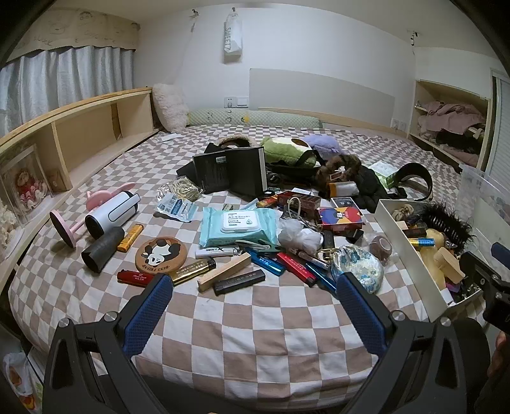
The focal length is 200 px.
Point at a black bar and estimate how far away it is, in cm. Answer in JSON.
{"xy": [239, 282], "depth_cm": 27.3}
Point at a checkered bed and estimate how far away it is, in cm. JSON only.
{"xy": [255, 322], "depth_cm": 22.7}
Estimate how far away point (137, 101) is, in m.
0.835
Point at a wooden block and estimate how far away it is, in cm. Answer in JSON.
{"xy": [224, 271], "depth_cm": 28.2}
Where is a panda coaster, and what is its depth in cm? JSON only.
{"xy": [161, 255], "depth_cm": 30.7}
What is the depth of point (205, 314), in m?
0.232
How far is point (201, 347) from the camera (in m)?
0.193
